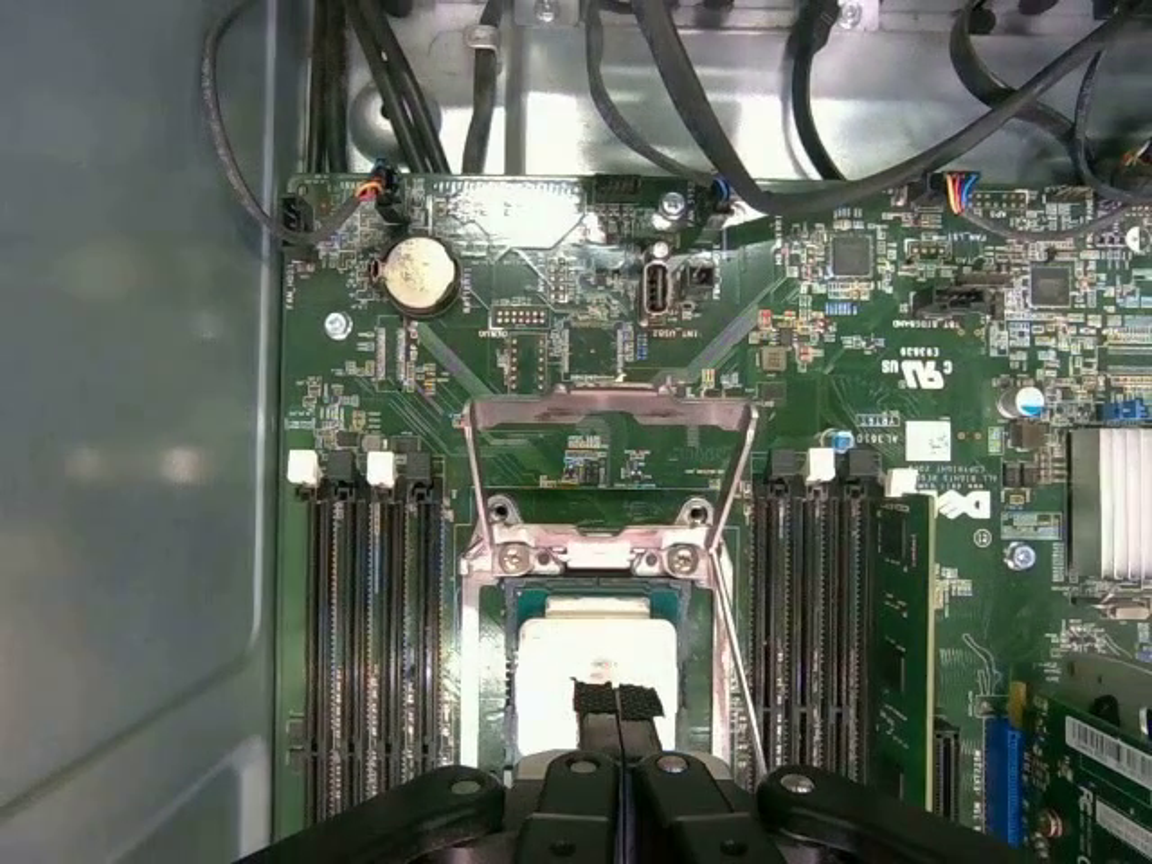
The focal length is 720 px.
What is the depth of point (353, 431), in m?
0.203
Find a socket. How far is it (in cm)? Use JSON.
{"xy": [594, 560], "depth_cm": 19.8}
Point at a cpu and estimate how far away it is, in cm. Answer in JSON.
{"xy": [576, 648], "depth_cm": 18.6}
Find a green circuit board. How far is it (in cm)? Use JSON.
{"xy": [539, 234], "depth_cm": 20.5}
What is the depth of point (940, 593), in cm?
20.4
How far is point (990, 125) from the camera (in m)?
0.191
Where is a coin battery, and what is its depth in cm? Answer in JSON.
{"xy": [420, 274], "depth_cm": 19.8}
